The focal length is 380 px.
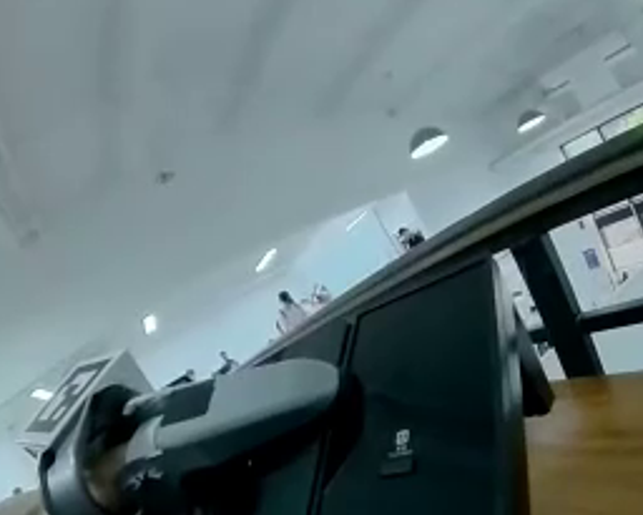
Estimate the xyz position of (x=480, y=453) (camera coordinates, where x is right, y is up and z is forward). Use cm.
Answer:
(4.4, -5.3, 8.9)

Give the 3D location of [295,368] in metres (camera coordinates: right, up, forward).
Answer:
(-0.011, -0.040, 0.141)

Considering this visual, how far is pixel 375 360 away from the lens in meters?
0.13

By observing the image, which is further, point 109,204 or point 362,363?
point 109,204

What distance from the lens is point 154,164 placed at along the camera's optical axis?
4633 mm

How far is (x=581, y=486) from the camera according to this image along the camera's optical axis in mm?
292

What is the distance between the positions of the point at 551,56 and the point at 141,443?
6.96 metres

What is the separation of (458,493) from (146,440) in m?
0.14

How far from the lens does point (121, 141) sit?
4367 millimetres

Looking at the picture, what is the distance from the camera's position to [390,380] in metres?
0.12

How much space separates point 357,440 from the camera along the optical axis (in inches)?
4.50

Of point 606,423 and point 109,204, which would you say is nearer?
point 606,423

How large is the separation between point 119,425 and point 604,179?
0.65 metres

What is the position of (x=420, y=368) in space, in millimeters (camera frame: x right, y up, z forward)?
(32, -35, 119)

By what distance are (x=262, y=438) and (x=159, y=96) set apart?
4926mm

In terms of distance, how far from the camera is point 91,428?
0.544ft

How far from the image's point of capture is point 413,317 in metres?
0.14

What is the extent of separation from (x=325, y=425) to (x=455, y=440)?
0.161ft

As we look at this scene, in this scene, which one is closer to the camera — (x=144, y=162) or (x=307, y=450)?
(x=307, y=450)

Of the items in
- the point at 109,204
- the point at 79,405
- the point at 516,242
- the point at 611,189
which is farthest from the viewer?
the point at 109,204

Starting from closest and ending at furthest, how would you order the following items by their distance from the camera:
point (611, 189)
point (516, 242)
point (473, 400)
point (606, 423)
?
point (473, 400) → point (606, 423) → point (611, 189) → point (516, 242)

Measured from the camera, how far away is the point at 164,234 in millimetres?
4932

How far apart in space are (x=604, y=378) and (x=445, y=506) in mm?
579
